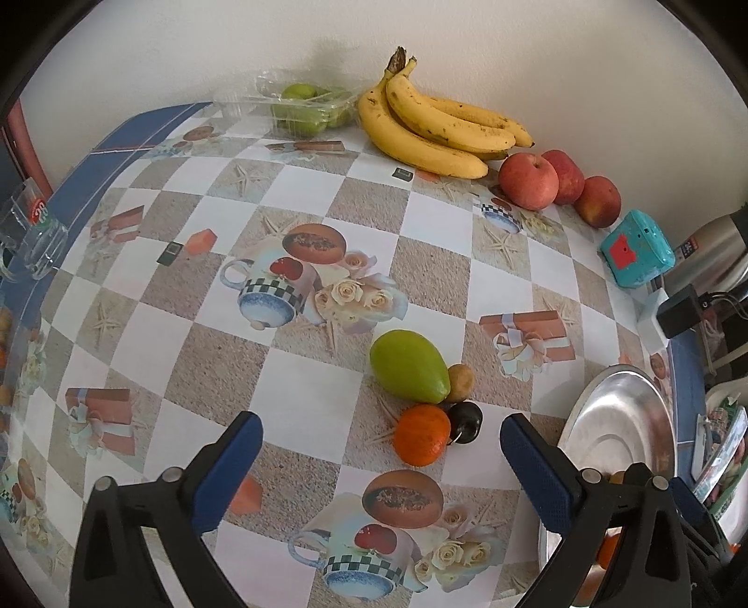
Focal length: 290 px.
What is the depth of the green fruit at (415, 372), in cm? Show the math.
True size ≈ 5.3 cm
Opposite edges: (376, 339), (445, 397)
Size in the image = √((445 − 376)² + (397 − 339)²) = 90 px
Distance from the camera = focal length × true size ÷ size in the image = 290 × 5.3 ÷ 90 = 17.1 cm
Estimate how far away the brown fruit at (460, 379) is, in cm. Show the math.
True size ≈ 2.5 cm
Opposite edges: (458, 402), (462, 364)
Size in the image = √((462 − 458)² + (402 − 364)²) = 38 px
Distance from the camera = focal length × true size ÷ size in the image = 290 × 2.5 ÷ 38 = 19.1 cm
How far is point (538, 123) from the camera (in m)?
0.29
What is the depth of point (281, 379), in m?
0.18
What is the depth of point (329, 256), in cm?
22.0
